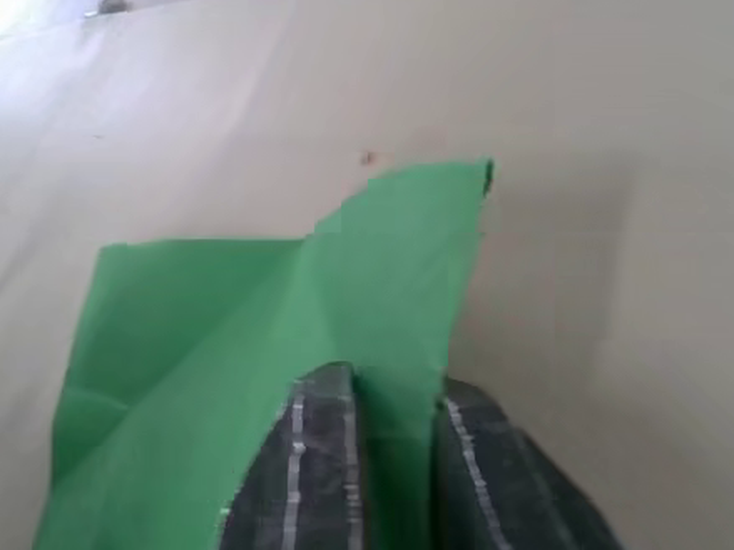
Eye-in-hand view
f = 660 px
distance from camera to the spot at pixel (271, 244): 6.2 inches.
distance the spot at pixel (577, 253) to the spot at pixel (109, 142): 8.0 inches.
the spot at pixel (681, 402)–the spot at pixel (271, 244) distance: 3.8 inches.
